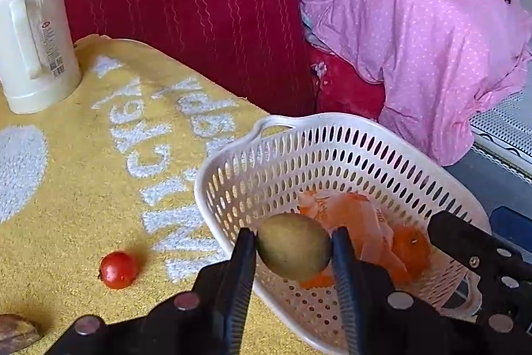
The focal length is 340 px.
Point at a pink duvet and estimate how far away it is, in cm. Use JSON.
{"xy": [416, 21], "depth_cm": 92.0}
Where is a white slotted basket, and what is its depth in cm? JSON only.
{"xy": [208, 184], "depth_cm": 19.8}
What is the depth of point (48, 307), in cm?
18.1
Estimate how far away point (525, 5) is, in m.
2.618
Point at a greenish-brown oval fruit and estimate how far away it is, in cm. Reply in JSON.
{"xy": [293, 247], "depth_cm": 11.4}
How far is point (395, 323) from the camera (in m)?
0.072
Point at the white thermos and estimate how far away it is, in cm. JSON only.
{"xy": [23, 21], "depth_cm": 25.6}
